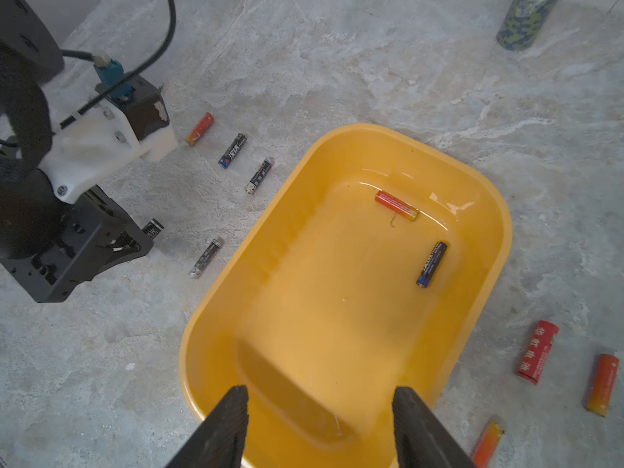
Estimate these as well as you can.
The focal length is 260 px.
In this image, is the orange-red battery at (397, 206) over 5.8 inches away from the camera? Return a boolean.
true
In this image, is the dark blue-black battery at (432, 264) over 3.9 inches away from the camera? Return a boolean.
true
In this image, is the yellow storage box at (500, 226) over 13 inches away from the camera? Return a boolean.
false
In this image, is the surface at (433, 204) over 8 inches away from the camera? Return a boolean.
true
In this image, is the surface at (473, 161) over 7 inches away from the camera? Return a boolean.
true
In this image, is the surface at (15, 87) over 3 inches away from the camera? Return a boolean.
true
